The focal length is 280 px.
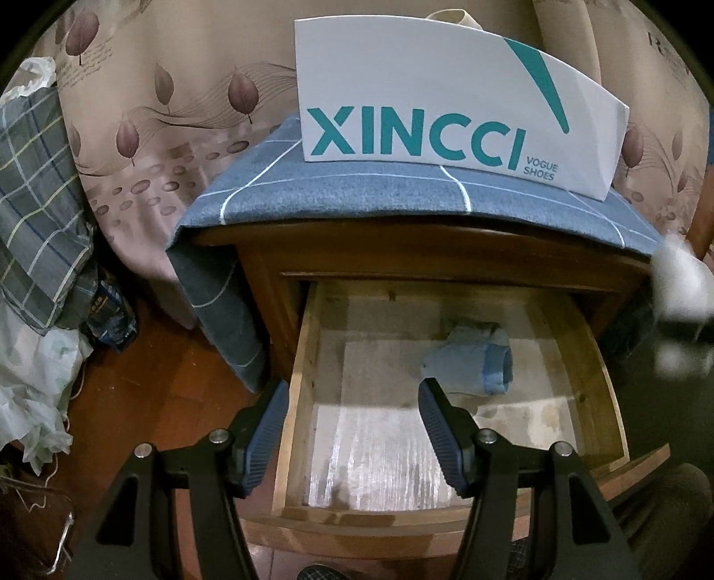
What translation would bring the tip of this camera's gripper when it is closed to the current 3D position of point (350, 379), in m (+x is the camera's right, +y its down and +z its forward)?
(-0.002, 0.047, 0.175)

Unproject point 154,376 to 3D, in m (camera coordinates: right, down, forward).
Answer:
(-0.529, 0.185, 0.577)

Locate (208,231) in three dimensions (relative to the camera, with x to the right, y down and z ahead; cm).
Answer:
(-9.4, -4.9, 15.6)

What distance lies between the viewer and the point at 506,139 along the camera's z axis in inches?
5.96

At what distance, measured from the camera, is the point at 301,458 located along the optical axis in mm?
222

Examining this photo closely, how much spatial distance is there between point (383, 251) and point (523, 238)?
9.9cm

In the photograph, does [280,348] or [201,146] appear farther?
[201,146]

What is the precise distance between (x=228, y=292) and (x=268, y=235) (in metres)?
0.093

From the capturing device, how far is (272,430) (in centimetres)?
9.1

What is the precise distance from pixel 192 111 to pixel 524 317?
2.122ft

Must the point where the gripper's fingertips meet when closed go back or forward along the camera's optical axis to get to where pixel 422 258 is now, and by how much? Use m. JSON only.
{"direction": "forward", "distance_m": 0.067}

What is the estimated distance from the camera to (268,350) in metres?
0.357

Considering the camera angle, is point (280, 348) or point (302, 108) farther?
point (280, 348)

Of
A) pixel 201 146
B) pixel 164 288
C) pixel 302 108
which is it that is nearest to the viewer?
pixel 302 108

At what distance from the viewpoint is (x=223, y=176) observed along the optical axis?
0.173 m

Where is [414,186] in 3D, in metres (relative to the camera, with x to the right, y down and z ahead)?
(0.032, -0.061, 0.128)

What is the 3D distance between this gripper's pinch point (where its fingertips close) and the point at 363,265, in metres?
0.103

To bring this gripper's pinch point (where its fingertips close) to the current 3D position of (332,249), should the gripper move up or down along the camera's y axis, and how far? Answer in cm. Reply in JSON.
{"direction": "up", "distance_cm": 7.7}

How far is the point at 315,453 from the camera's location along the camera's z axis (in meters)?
0.250

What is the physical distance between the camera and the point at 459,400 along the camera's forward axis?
283 mm

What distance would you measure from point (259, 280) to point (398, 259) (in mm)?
117

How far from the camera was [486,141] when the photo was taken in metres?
0.156

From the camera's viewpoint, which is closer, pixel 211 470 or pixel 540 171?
pixel 211 470

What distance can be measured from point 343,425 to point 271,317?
13.4 centimetres

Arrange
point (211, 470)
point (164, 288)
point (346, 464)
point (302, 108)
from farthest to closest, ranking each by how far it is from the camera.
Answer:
point (164, 288)
point (346, 464)
point (302, 108)
point (211, 470)

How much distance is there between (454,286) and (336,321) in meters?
0.172

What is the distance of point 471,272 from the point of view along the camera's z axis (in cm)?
20.4
